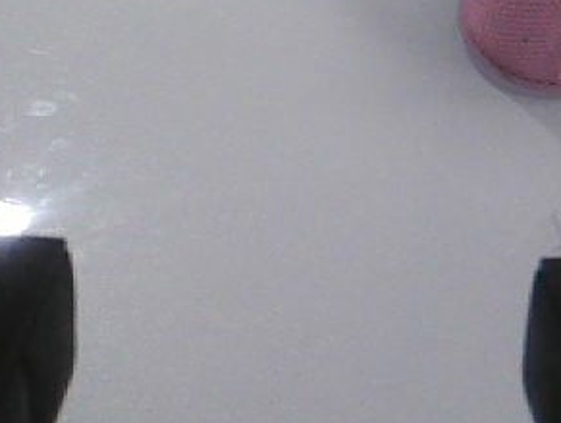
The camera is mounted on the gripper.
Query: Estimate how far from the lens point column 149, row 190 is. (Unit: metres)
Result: 0.381
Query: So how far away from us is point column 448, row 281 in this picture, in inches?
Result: 14.3
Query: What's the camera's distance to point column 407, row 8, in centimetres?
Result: 42.8
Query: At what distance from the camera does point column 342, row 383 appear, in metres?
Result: 0.344
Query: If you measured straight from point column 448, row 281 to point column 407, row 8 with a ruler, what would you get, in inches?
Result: 5.4
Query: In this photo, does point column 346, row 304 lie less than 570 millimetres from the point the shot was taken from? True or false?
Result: true
